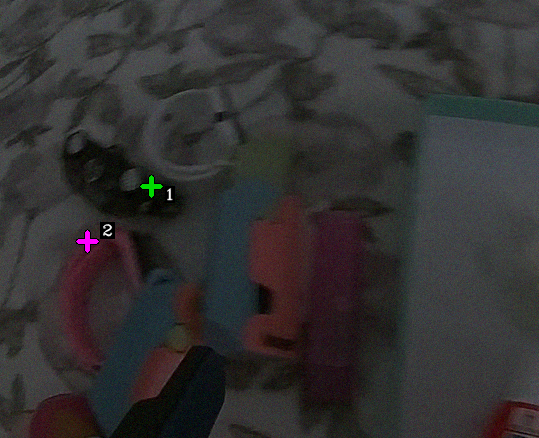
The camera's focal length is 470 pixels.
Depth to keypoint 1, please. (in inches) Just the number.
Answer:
7.9
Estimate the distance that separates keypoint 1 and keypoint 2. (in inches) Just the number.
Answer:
2.2
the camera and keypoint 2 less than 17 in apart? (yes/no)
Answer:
Yes.
